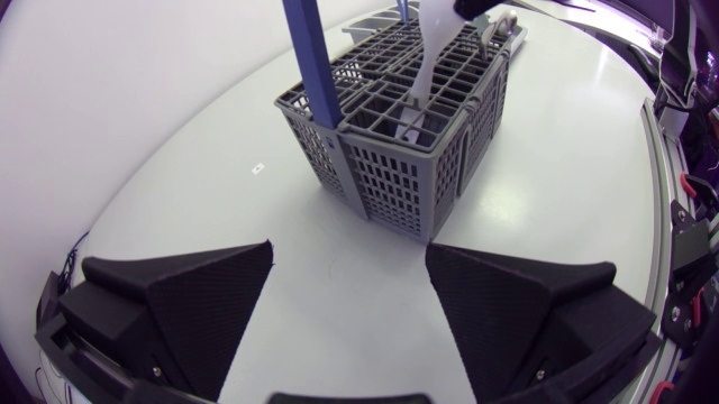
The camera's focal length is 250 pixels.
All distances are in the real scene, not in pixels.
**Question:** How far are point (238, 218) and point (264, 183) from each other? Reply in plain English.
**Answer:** A string stretched from point (238, 218) to point (264, 183) would measure 5.8 cm.

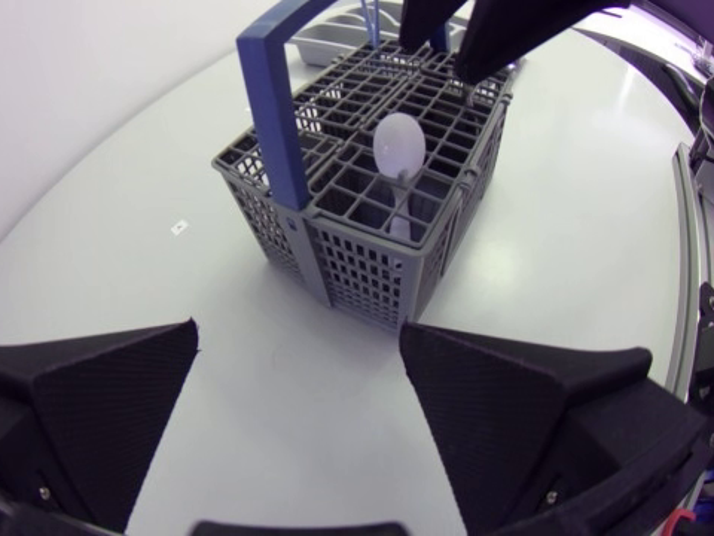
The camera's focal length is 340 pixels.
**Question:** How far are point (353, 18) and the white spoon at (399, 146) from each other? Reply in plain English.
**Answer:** A string stretched from point (353, 18) to the white spoon at (399, 146) would measure 54.4 cm.

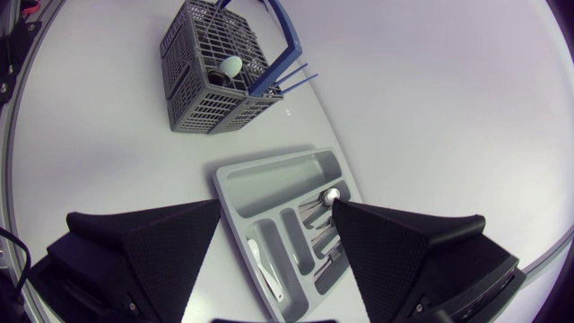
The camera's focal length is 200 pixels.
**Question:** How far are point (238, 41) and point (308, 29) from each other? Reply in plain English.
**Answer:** A string stretched from point (238, 41) to point (308, 29) would measure 62.9 cm.

